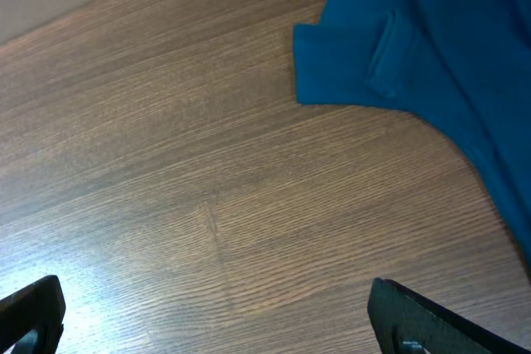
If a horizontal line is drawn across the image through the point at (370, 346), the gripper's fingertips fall above it.
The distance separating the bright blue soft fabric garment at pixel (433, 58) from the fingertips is 28.5 cm.
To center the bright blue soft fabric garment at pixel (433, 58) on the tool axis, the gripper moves 17.8 cm to the right and 5.1 cm up.
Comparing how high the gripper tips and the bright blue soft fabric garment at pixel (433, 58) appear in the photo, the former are lower.
